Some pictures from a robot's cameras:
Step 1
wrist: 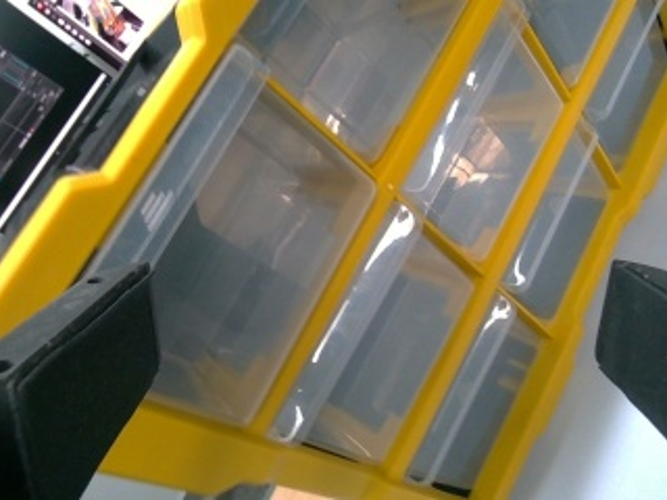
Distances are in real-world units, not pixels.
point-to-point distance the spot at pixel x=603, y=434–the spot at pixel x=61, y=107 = 66.2in
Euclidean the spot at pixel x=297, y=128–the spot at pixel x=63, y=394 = 5.2in
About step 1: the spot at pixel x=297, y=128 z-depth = 6.8in
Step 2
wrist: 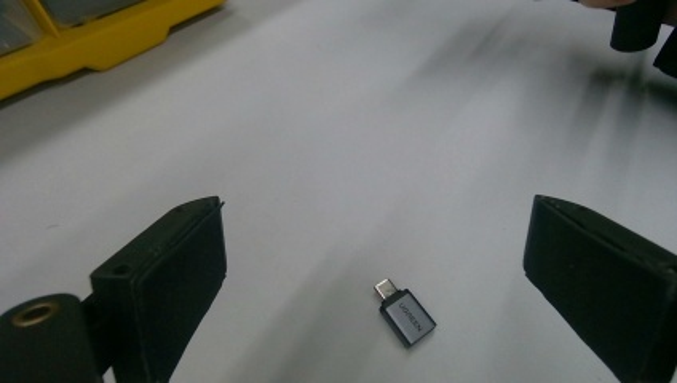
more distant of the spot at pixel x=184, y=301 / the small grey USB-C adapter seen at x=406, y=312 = the small grey USB-C adapter seen at x=406, y=312
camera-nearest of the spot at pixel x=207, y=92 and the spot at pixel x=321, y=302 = the spot at pixel x=321, y=302
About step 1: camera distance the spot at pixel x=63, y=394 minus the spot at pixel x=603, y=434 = -8.5in
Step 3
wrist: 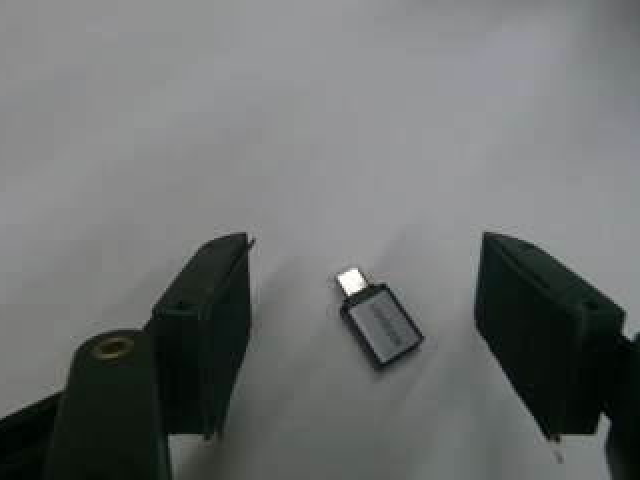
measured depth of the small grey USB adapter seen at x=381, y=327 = 4.4in
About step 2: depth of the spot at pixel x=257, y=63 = 9.7in
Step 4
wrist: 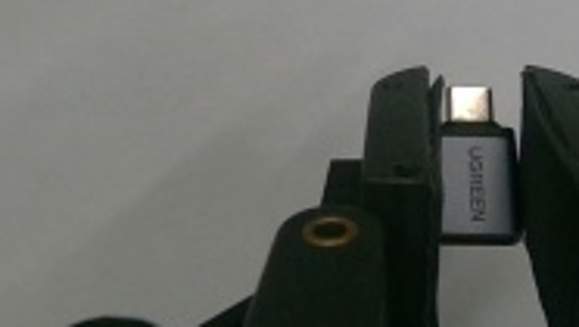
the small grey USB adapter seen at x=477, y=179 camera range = 3.5in
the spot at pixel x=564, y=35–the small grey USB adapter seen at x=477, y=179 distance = 3.4in
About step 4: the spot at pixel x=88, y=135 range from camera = 6.0in
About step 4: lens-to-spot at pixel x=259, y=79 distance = 6.1in
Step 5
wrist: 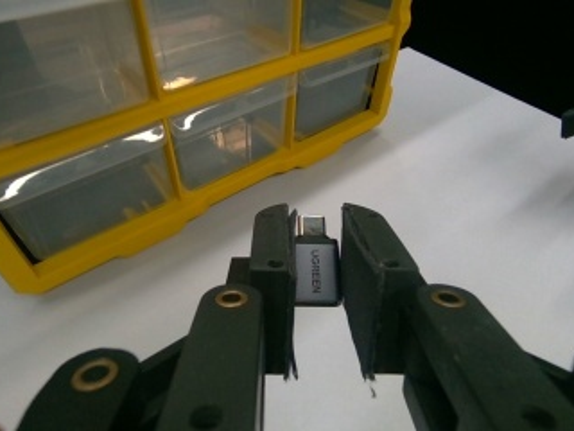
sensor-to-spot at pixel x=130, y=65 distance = 9.3in
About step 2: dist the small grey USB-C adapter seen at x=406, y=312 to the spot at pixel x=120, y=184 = 6.0in
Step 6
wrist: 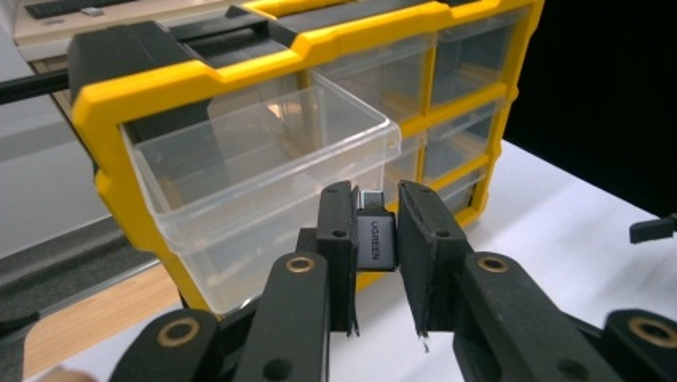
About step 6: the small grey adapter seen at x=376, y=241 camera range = 4.0in
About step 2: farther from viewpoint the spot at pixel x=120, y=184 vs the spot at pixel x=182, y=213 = the spot at pixel x=120, y=184
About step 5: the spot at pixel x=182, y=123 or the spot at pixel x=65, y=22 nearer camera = the spot at pixel x=65, y=22
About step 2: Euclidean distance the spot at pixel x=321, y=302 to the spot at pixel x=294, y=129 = 4.1in
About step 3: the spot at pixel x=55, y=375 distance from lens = 4.1in
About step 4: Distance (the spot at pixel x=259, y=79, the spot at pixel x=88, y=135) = 1.5in
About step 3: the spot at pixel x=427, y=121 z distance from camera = 6.2in
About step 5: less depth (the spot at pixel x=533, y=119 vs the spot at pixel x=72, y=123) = the spot at pixel x=72, y=123
